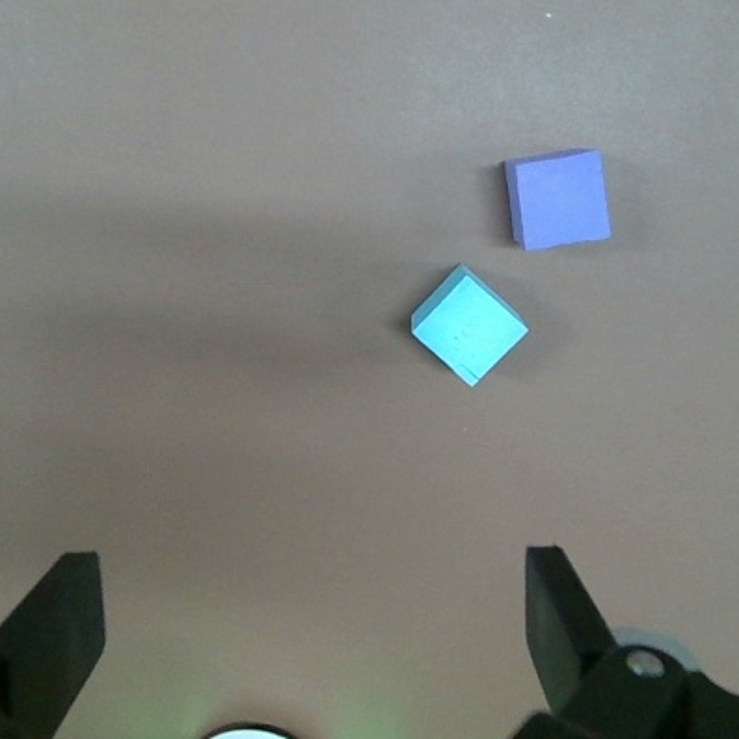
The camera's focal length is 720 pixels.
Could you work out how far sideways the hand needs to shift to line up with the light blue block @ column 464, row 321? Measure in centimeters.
right by 8.7 cm

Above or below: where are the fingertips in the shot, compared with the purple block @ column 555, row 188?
below

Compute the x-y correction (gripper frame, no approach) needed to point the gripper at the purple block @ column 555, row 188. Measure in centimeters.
right by 14.6 cm, up by 9.4 cm

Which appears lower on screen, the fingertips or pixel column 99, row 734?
pixel column 99, row 734

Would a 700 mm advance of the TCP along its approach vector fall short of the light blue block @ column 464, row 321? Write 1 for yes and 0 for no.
0

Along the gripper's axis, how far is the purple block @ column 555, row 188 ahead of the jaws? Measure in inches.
13.5 in

